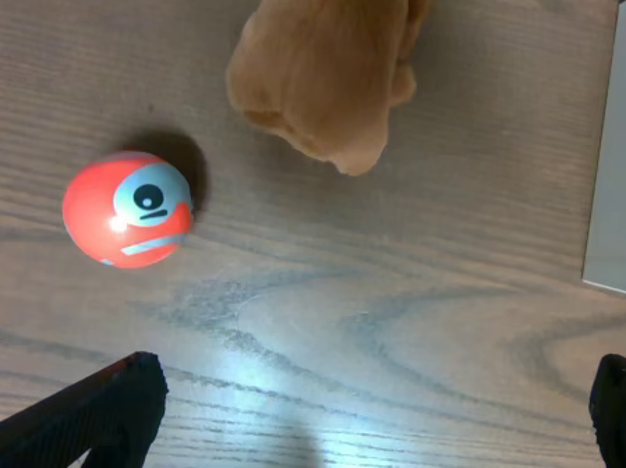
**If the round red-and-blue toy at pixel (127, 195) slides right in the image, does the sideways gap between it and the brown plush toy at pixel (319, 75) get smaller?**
Yes

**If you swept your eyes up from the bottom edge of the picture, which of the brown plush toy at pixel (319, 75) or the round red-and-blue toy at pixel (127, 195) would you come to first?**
The round red-and-blue toy

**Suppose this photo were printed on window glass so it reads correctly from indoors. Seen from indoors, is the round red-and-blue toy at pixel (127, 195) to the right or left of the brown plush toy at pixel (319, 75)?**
Left

